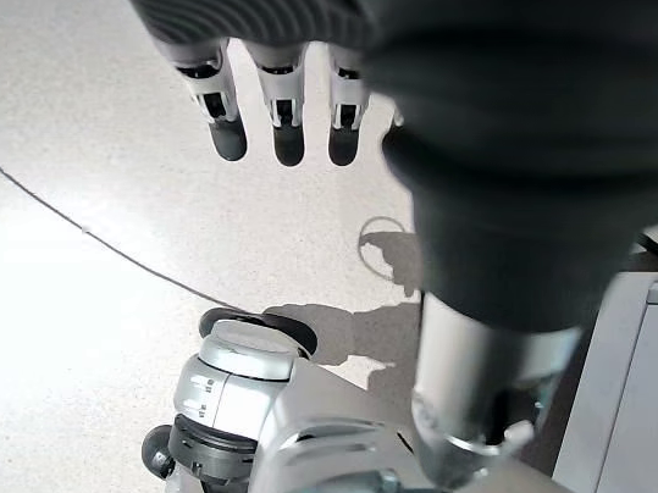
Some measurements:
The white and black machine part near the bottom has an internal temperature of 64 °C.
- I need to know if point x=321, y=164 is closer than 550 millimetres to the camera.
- no
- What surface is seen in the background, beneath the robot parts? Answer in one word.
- Floor
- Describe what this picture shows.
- A robot's black-tipped fingers and a blurry dark arm part are seen above a pale speckled floor, with white and black machine parts below and a thin dark line running across the floor.
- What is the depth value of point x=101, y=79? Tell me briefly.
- Along the camera's viewing axis, point x=101, y=79 is 597 millimetres out.
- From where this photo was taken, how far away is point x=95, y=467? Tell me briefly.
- Measured from the camera, point x=95, y=467 is 541 millimetres away.
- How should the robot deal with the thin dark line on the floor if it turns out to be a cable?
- Move around it carefully and avoid pulling or snagging it.
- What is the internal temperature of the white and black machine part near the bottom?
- 64 °C
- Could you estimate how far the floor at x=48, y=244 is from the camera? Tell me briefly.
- From the lens, the floor at x=48, y=244 is about 561 millimetres away.
